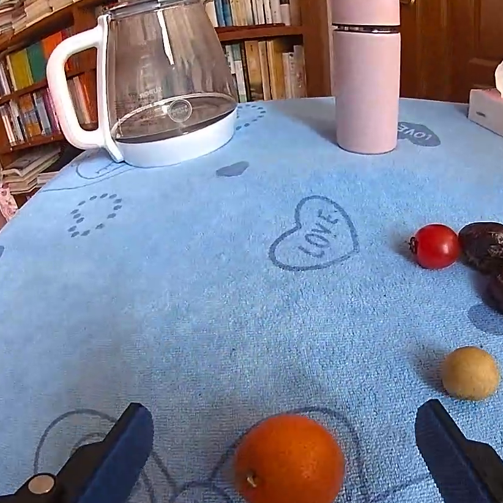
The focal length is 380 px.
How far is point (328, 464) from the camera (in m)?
0.118
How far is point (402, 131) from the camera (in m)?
0.395
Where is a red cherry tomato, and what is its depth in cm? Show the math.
Position in the image: (435, 246)
Endpoints: (424, 225), (447, 268)
Span in the image = sqrt((447 - 424)^2 + (268 - 225)^2) = 49 px
Physical span: about 2.9 cm
Depth = focal length * physical span / span in the image = 380 * 2.9 / 49 = 22.5 cm
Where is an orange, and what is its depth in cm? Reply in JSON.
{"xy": [289, 467], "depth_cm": 11.3}
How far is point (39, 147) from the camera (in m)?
1.507
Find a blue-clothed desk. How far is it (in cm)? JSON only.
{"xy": [190, 328], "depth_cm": 20.0}
